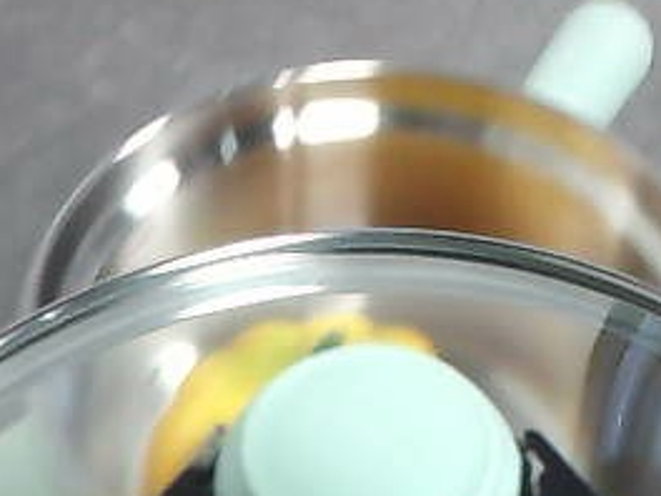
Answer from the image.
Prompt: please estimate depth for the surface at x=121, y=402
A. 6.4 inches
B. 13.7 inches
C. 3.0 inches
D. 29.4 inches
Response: A.

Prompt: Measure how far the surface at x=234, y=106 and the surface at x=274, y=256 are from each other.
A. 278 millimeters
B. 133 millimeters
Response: B.

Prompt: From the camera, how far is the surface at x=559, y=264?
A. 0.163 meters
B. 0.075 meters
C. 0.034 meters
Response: A.

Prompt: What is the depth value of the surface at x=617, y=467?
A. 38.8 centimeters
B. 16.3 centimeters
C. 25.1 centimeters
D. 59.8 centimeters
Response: B.

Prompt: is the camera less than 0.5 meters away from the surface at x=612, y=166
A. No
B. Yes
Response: B.

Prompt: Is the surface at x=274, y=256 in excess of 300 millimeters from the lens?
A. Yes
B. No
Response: B.

